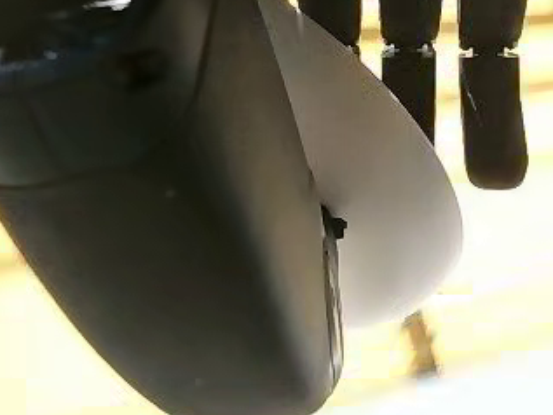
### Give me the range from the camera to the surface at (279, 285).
about 7.4 centimeters

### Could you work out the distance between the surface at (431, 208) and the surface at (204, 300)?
about 7.5 centimeters

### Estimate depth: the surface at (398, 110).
about 10.8 centimeters

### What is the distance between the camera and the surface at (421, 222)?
about 12.9 centimeters

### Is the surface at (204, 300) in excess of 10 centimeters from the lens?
no

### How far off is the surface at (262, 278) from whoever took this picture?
about 7.1 centimeters

